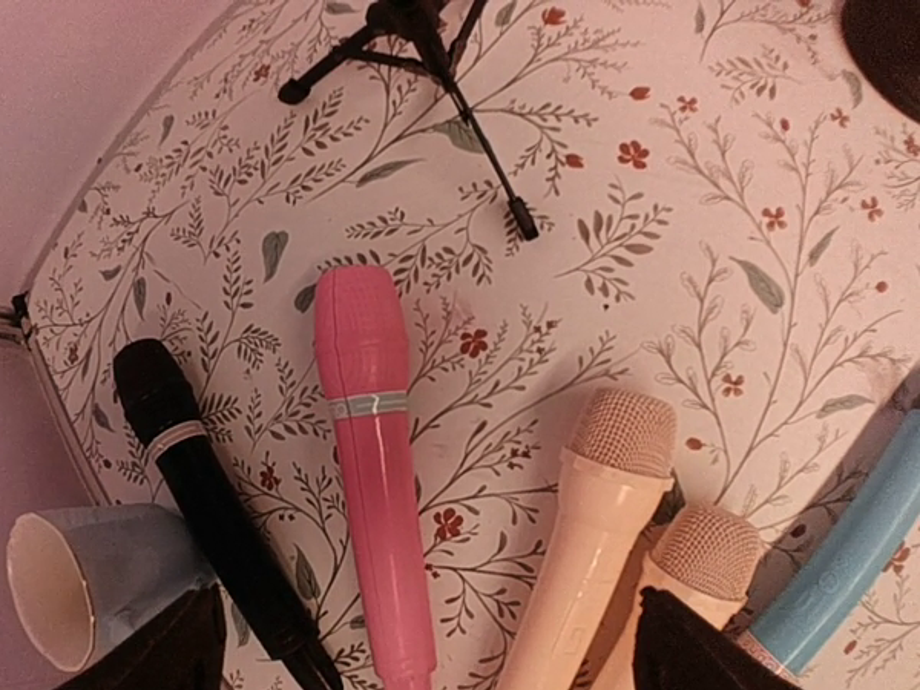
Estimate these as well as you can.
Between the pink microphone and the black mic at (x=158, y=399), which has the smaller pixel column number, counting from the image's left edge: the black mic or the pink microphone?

the black mic

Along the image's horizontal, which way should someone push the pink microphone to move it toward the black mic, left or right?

left

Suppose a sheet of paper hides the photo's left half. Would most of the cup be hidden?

yes

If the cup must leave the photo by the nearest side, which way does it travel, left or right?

left

